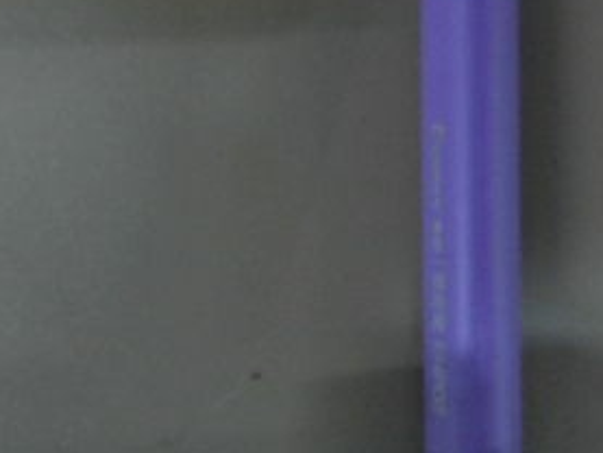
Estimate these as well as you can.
Depth estimate for the pen seen at (471, 255), please. Answer in meters. No need to be exact.
Answer: 0.16 m
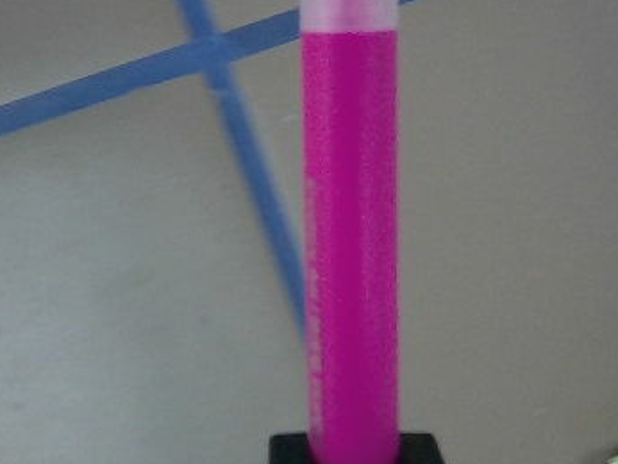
Depth estimate for the pink pen seen at (350, 207), please. Answer in meters. No need to be exact.
Answer: 0.13 m
